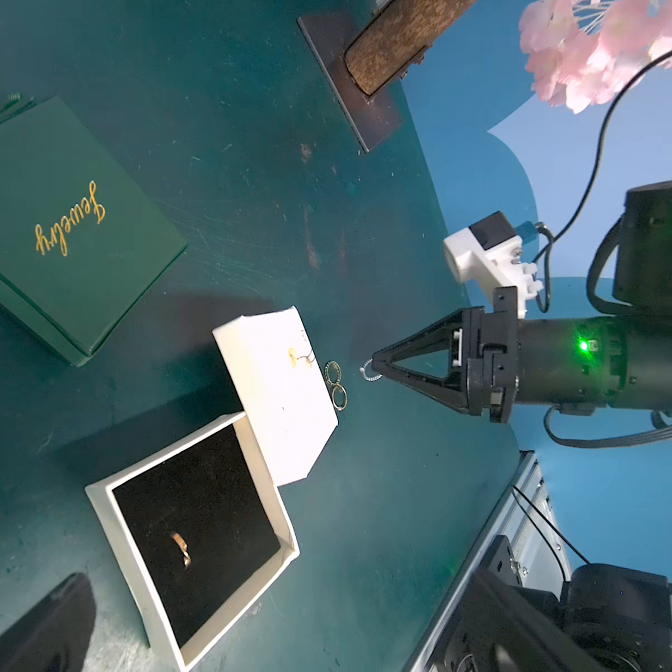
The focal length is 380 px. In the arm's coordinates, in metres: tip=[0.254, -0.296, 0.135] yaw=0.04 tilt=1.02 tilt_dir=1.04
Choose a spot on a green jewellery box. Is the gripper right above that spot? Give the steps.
Green jewellery box: pixel (19, 197)
Going straight down, the gripper lands at: (135, 539)
Offset right in the picture: about -0.068 m
Offset up in the picture: about 0.124 m
Picture right, in the arm's axes = (cos(yaw), sin(yaw)) = (cos(0.04), sin(0.04)) = (0.999, 0.040)
Picture up, in the arm's axes = (-sin(yaw), cos(yaw)) = (-0.040, 0.999)
Move = offset right * picture right + offset up * picture up = -0.068 * (0.999, 0.040) + 0.124 * (-0.040, 0.999) = (-0.073, 0.121) m
New position = tip + move = (0.254, -0.296) + (-0.073, 0.121) = (0.181, -0.175) m
Distance to move = sqrt((-0.073)^2 + 0.121^2) = 0.141 m
Lined up (within 0.02 m)? 0.141 >= 0.02, so no
